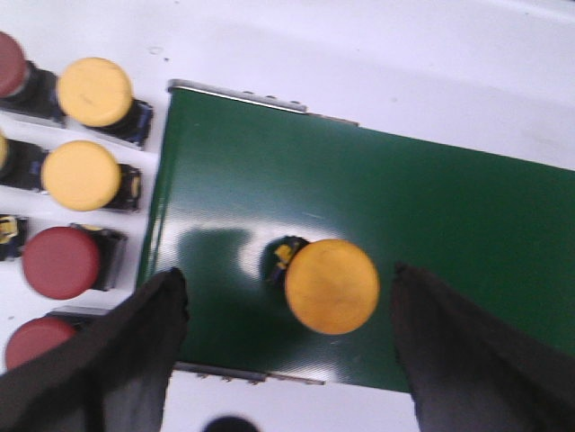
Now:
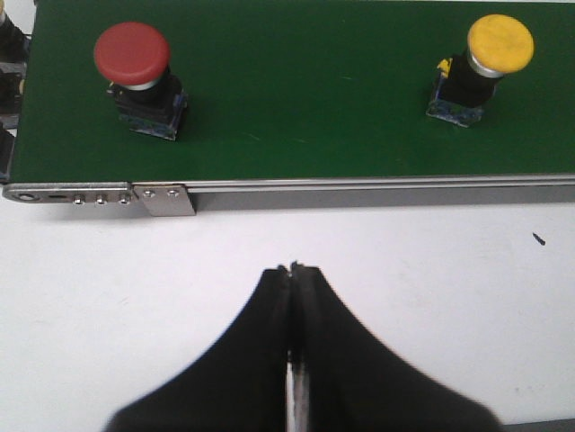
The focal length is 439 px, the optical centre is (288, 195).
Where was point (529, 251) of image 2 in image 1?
out of view
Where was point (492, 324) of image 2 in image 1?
out of view
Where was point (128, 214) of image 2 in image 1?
hidden
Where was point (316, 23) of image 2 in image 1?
[508, 195]
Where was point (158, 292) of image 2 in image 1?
out of view
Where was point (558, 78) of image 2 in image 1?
out of view
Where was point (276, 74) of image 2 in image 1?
[449, 257]
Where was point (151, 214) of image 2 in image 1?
hidden
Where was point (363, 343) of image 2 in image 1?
on the gripper
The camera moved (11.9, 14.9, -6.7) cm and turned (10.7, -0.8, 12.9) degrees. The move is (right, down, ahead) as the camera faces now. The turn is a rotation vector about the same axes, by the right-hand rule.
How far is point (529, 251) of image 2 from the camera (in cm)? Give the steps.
Match in image 1: out of view, so can't triangulate
Depth ~ 36.1 cm
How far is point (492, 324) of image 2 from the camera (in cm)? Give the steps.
Match in image 1: out of view, so can't triangulate
Depth ~ 34.0 cm
